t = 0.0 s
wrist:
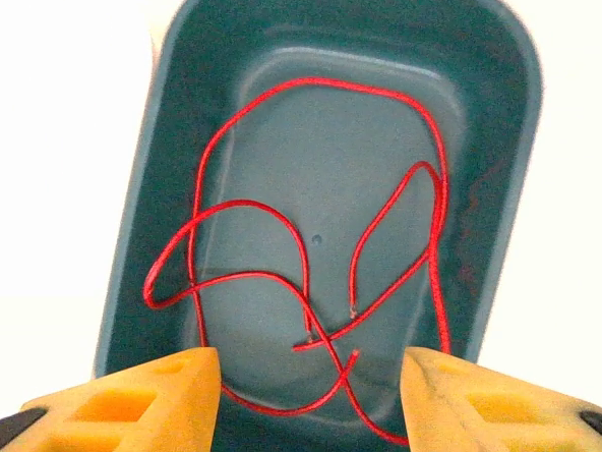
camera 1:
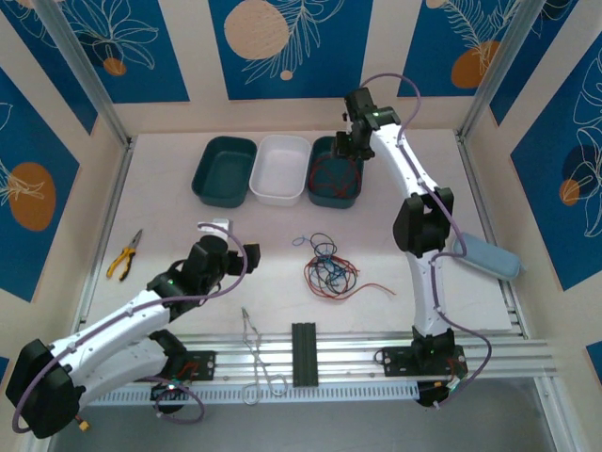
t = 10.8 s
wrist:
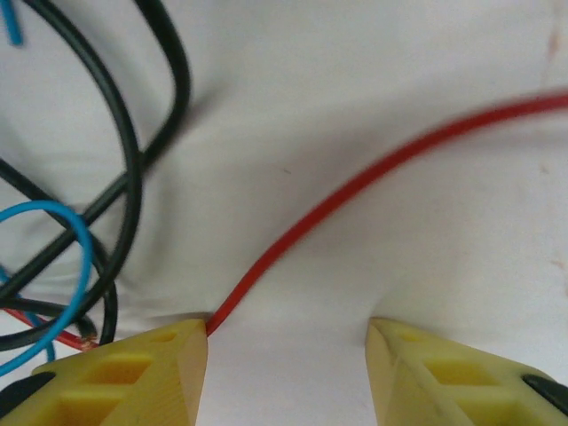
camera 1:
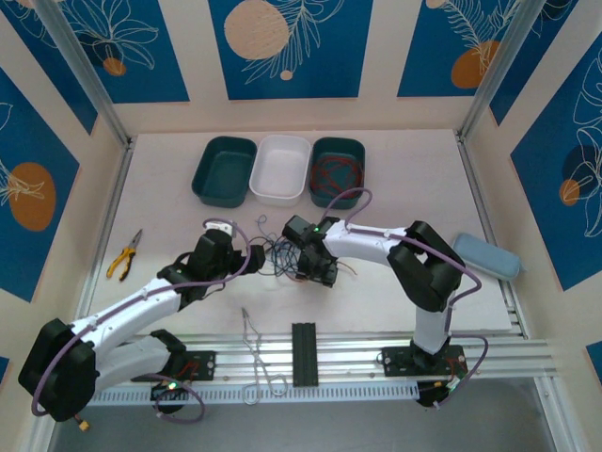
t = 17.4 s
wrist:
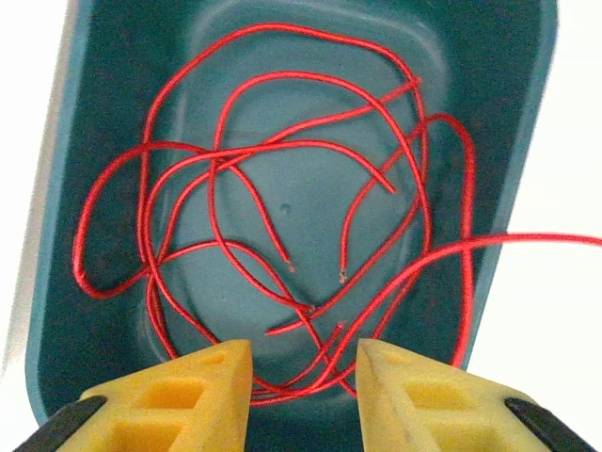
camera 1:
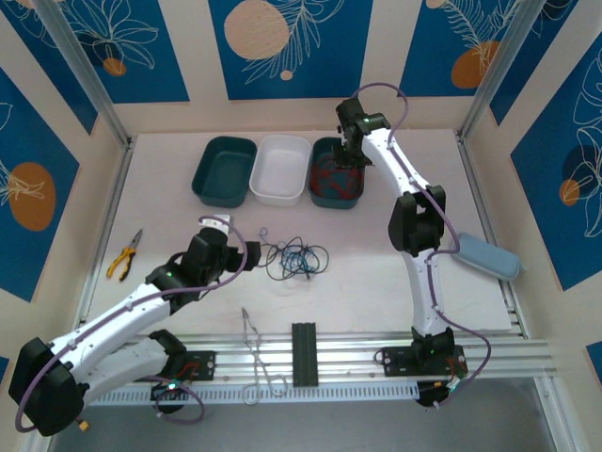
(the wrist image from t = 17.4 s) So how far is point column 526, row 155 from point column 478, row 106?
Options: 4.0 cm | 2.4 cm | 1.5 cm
4.0 cm
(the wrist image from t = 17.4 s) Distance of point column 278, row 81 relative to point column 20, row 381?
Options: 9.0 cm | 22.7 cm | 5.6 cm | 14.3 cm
22.7 cm
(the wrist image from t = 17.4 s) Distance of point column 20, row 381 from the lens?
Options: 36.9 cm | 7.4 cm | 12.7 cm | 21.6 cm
21.6 cm
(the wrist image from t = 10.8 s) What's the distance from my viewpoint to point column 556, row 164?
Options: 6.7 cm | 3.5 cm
6.7 cm
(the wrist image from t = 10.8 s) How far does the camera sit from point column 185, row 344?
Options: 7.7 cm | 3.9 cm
7.7 cm
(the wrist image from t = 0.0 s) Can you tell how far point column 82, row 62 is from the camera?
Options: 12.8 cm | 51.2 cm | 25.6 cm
25.6 cm
